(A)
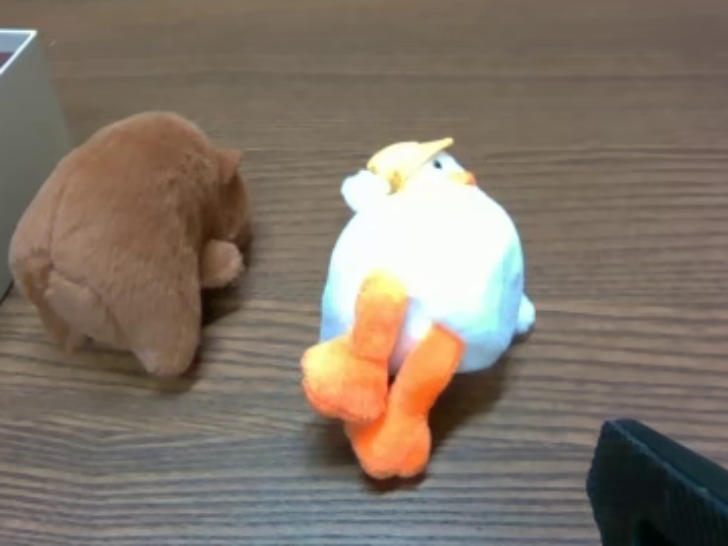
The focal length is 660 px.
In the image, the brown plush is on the left.
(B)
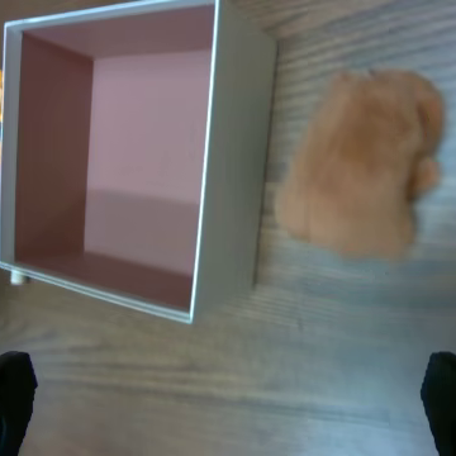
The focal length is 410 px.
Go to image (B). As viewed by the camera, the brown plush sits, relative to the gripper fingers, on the right.
